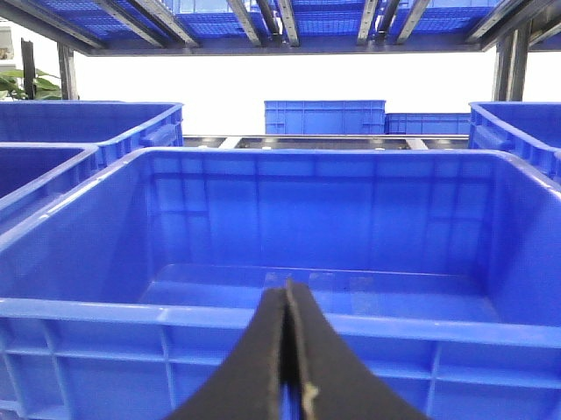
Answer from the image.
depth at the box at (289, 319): 3.7 inches
